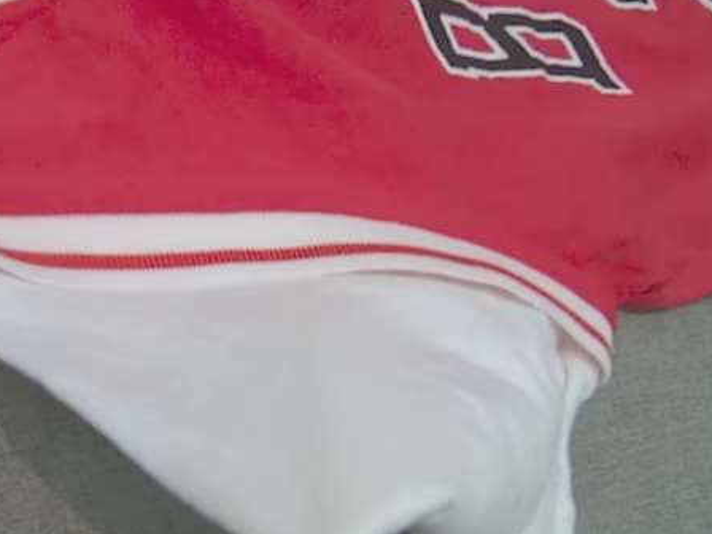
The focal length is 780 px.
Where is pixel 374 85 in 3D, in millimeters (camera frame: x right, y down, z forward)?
(4, -43, 202)

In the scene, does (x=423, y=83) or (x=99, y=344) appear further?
(x=423, y=83)

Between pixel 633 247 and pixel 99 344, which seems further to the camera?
pixel 633 247

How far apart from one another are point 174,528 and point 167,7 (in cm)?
11.5

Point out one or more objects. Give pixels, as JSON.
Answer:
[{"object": "white sleeve", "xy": [301, 418]}]

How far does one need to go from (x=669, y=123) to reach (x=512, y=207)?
69 mm

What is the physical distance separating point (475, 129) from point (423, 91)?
0.056 ft

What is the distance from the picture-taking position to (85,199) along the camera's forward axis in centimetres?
15.7

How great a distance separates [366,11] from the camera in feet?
0.688

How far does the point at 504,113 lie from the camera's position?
0.221 meters

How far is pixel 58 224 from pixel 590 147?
137 mm

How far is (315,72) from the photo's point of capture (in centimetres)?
19.3

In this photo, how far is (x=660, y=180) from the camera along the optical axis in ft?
0.746

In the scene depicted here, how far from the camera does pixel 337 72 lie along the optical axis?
0.643ft

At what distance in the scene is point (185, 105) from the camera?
0.588 feet

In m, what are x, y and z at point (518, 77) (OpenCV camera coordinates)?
(0.045, -0.051, 0.231)

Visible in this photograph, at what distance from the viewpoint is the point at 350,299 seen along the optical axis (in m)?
0.149
